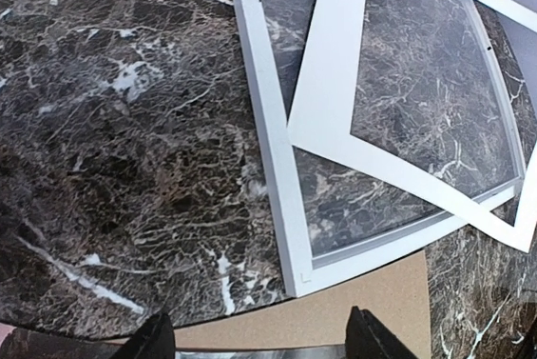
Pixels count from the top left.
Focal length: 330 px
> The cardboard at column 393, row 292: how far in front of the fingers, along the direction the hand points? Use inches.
4
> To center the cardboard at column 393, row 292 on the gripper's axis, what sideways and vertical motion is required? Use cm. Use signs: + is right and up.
(+11, -11)
